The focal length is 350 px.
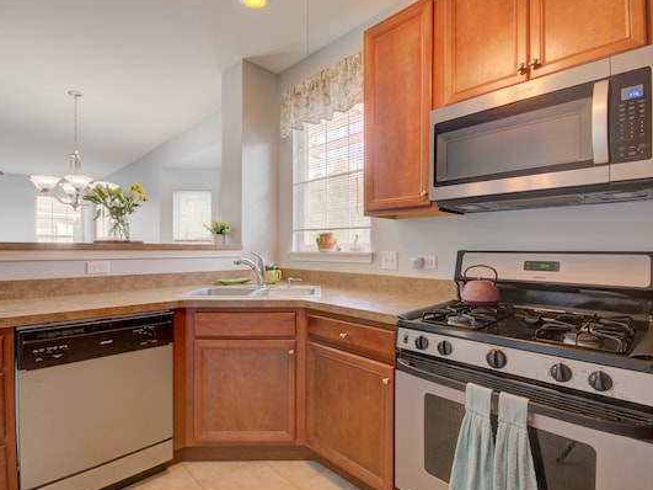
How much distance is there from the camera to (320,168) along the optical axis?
273cm

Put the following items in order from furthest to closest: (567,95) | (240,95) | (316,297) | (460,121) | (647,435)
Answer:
(240,95), (316,297), (460,121), (567,95), (647,435)

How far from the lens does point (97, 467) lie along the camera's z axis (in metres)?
1.57

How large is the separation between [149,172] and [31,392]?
470 centimetres

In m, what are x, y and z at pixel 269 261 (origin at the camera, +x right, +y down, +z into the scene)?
(-0.48, 0.14, 2.94)

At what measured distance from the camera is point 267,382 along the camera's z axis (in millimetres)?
1874

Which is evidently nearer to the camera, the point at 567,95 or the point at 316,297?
the point at 567,95

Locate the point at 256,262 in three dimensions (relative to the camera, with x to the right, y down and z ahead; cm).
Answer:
(-55, 14, 271)

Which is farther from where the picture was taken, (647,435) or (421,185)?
(421,185)

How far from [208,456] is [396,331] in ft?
4.36

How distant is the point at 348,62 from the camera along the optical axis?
2402 millimetres

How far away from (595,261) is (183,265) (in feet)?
7.65

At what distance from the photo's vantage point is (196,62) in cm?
284

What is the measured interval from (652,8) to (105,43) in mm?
3103

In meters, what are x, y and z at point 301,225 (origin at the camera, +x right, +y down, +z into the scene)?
(-0.20, -0.16, 2.87)

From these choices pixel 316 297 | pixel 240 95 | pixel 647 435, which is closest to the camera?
pixel 647 435

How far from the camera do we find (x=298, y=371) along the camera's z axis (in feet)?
6.13

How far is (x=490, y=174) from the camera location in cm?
147

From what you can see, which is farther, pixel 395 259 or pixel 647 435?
pixel 395 259

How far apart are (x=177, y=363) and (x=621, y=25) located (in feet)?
7.64

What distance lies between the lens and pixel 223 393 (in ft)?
6.12

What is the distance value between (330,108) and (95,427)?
2.29m

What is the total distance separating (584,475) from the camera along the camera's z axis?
39.9 inches
